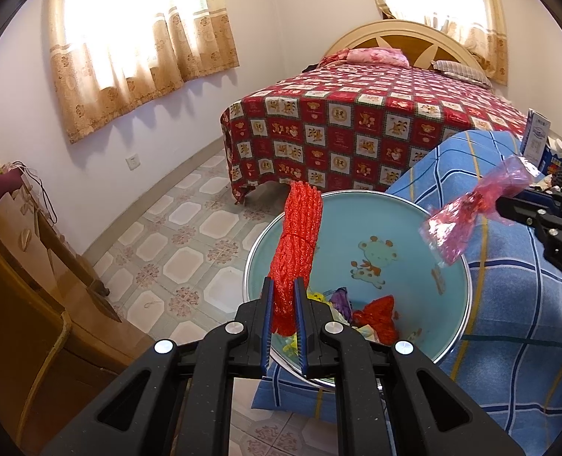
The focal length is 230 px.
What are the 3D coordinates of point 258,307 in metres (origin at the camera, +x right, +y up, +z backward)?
(-0.010, -0.033, -0.090)

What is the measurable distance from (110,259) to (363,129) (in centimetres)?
149.8

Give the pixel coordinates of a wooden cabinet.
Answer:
(30,280)

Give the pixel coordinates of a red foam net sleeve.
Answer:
(297,228)

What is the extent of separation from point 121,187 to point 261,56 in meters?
1.956

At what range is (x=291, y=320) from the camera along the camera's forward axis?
0.370ft

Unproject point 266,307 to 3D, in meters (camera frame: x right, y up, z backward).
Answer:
(-0.006, -0.032, -0.090)

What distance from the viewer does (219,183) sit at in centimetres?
149.7

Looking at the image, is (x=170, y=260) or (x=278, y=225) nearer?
(x=278, y=225)

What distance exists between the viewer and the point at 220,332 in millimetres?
72

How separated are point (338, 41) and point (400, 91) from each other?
190.0cm

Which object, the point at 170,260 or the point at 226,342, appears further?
the point at 170,260

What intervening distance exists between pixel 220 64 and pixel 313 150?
1.418 m

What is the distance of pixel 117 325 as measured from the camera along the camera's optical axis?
1.502 feet

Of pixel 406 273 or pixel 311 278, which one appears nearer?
pixel 406 273

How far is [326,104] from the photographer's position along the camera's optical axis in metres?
0.681

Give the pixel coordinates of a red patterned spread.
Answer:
(357, 132)

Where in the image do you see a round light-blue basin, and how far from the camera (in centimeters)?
(394, 221), 26.4 centimeters

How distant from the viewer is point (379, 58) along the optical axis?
4.852 feet

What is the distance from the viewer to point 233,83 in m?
1.803

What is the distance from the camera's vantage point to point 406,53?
1586 millimetres
